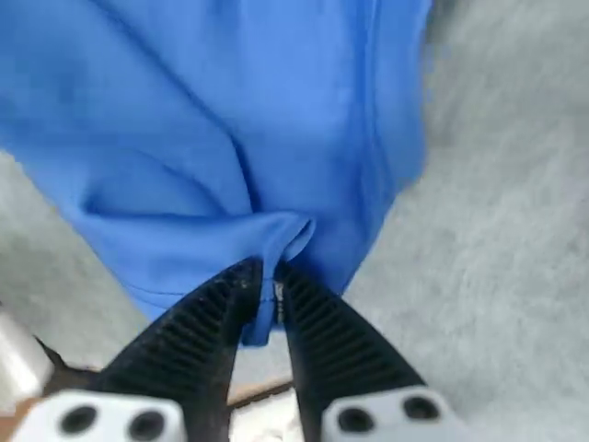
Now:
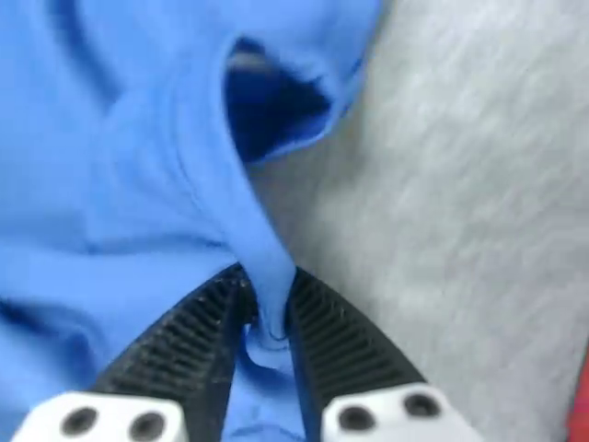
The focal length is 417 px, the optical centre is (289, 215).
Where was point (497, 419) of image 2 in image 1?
[571, 145]
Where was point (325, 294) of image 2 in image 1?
on the gripper
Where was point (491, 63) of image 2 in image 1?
out of view
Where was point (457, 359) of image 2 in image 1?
[554, 73]
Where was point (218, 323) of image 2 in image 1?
on the gripper
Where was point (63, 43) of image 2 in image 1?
out of view
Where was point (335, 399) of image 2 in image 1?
on the gripper
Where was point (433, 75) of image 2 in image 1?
out of view
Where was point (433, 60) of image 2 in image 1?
out of view
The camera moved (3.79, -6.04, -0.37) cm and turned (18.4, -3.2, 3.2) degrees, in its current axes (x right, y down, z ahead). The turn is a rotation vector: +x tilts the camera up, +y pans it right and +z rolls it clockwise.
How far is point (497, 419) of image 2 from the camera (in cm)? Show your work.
Same point in image 1: (571, 145)
Lens distortion: small
With the camera's turn undone = (571, 145) rotated by (-18.4, 3.2, -3.2) degrees = (603, 263)
Parallax in y = 263 − 419 = -156 px
Pixels from centre = 263 − 215 = 48 px
Depth = (focal length × move down − pixels from centre × move ahead) / parallax = (417 × (-6.04) − 48 × (-0.37)) / (-156) = (-2518.68 − (-17.76)) / (-156) = -2500.92 / (-156) = 16.0 cm
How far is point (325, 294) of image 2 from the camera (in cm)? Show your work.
Same point in image 1: it moves with the camera, so can't triangulate
Estimated depth ≈ 11.5 cm
